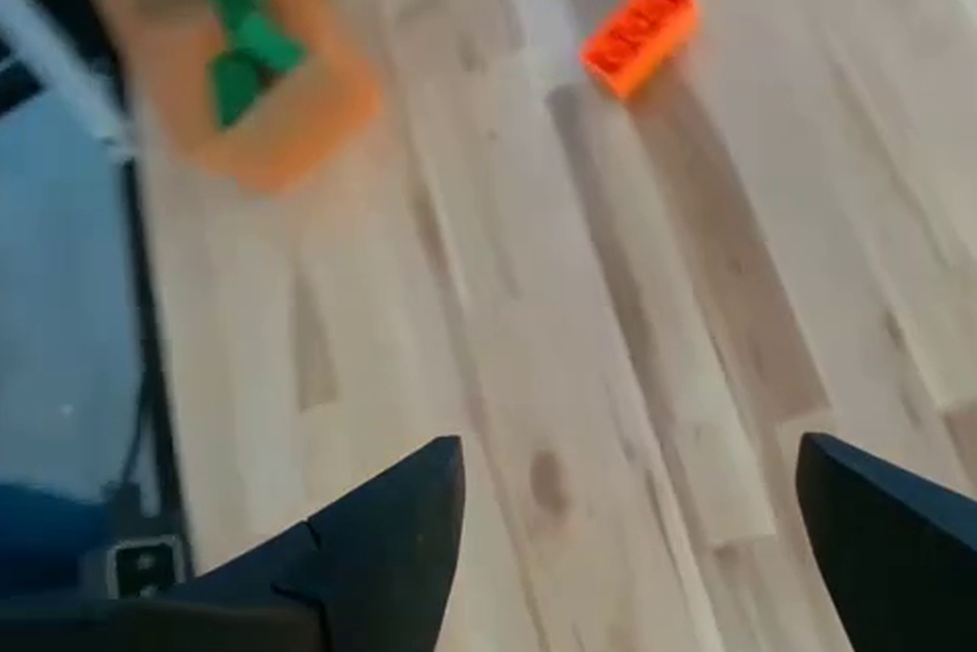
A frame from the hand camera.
### Relative to my gripper, is the red-orange block at (640, 35) on the left or the right?
right

### How far forward, along the gripper's axis, is the red-orange block at (640, 35) from the tips of the jaws? Round it.
12 inches

### wrist cam: the red-orange block at (640, 35) above or below the jaws' center line, how far
Round it.
4 inches up

